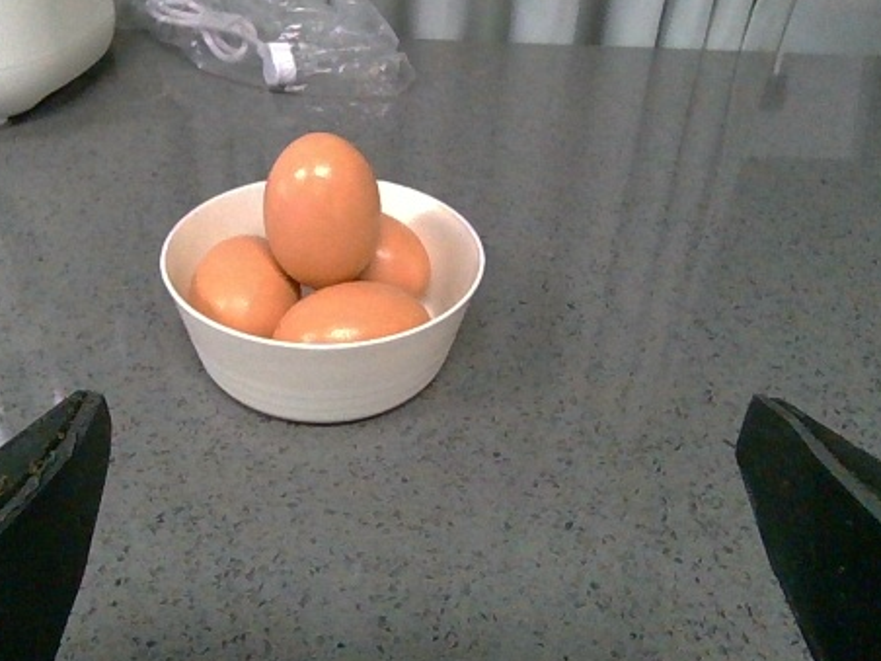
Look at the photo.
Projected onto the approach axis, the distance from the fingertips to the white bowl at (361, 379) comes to 11.9 centimetres.
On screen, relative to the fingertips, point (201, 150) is higher.
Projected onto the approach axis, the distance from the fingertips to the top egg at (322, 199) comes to 16.2 centimetres.
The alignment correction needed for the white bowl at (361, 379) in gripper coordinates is 0.4 centimetres to the left and 9.4 centimetres down.
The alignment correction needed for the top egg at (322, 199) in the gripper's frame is 1.7 centimetres to the left and 5.1 centimetres down.
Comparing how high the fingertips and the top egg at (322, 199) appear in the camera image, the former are lower.
